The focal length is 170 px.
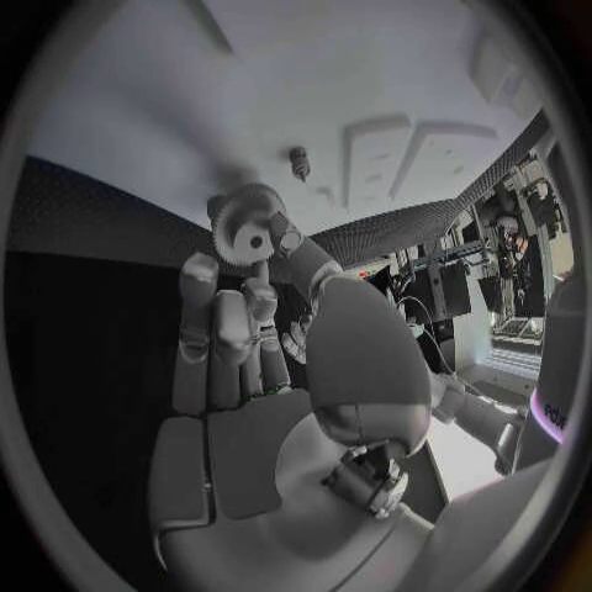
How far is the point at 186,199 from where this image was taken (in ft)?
0.390

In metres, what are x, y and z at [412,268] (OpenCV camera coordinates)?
(0.795, -0.145, 0.908)

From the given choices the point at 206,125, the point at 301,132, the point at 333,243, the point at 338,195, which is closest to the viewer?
the point at 206,125

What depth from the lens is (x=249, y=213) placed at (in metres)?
0.108

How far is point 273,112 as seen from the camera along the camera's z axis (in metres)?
0.076

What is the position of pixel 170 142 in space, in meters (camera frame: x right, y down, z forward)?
(-0.074, -0.076, 0.069)

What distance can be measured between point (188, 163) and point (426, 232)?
0.544 metres

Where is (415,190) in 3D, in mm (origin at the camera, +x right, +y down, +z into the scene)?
(168, -114, 170)

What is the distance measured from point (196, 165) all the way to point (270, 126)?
57 millimetres

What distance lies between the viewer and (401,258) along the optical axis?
44.81 inches

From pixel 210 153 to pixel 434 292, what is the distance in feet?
4.231

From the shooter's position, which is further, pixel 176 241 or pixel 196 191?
pixel 176 241

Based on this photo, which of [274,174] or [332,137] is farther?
[274,174]

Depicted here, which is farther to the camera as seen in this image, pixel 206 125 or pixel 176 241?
pixel 176 241

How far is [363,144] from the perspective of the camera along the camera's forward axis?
0.327ft

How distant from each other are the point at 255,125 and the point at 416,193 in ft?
0.719

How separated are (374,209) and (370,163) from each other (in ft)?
0.356

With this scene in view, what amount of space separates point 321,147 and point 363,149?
34 mm

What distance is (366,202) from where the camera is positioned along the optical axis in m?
0.190

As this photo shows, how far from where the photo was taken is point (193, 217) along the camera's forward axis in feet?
0.475

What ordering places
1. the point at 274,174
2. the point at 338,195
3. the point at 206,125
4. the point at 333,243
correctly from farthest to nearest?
the point at 333,243 → the point at 338,195 → the point at 274,174 → the point at 206,125

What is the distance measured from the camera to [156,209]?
114 millimetres

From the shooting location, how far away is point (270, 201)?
113 millimetres
